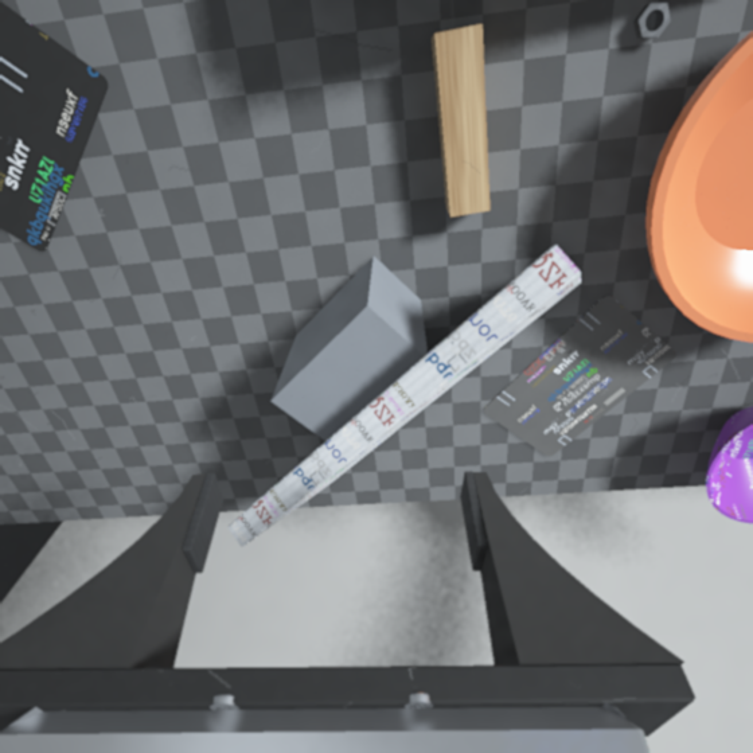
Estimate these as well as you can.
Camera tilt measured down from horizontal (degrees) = 59
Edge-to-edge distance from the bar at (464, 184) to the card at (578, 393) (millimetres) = 75
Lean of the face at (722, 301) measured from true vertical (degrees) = 41
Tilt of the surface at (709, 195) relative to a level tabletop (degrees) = 0
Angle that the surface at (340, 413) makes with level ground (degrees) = 0
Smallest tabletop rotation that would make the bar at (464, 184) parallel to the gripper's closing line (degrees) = 81
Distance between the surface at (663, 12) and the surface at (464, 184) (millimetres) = 86
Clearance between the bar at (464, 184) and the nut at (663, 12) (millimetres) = 56
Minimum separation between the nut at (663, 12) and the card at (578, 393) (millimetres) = 100
